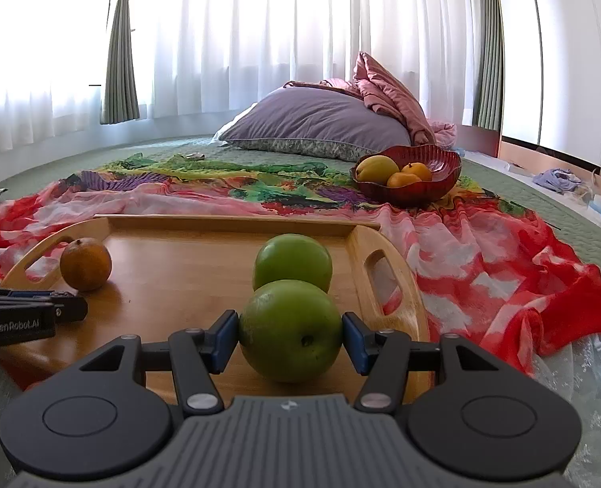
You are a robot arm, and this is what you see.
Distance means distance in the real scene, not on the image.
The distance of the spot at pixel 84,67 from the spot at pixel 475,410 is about 1975 mm.
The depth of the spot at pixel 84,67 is 1134 mm.
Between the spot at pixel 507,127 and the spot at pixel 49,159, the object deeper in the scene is the spot at pixel 507,127.
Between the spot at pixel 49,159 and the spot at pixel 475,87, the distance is 2370 mm.
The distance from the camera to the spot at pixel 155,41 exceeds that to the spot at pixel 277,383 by 1164 mm.
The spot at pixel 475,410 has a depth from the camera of 48 mm.
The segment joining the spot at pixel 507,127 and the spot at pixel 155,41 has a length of 2084 mm.
